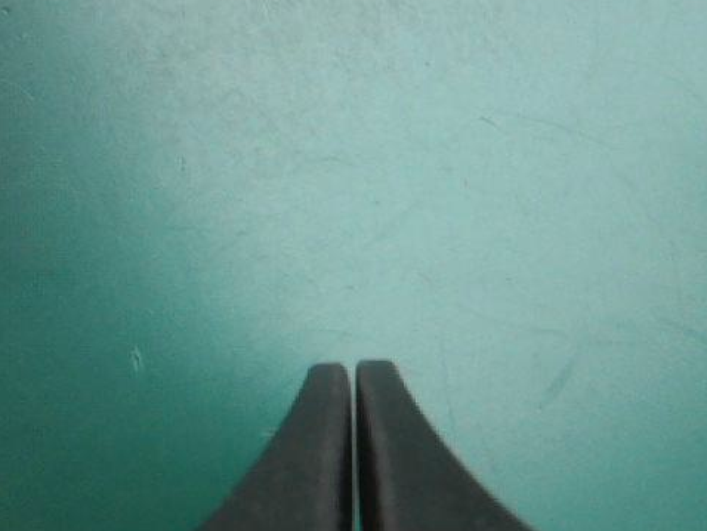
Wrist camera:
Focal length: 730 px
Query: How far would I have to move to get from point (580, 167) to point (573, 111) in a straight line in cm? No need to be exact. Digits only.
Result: 2
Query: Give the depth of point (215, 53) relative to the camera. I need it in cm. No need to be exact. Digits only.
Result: 27
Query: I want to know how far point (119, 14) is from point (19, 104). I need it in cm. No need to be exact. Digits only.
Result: 5
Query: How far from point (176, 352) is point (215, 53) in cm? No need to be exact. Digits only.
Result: 11
